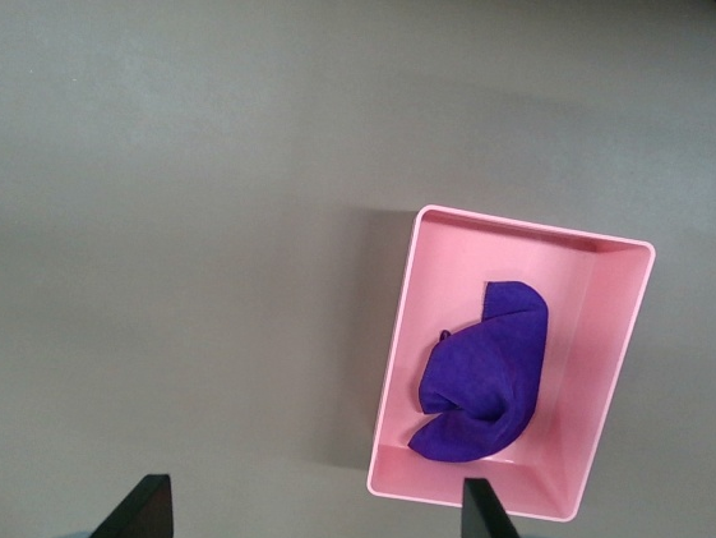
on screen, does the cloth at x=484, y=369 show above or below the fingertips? above
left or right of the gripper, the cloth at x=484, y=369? right
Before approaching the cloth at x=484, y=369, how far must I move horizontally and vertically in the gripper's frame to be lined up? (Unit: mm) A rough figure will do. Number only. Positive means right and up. (166, -60)
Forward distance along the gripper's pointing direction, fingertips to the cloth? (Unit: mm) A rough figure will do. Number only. 410
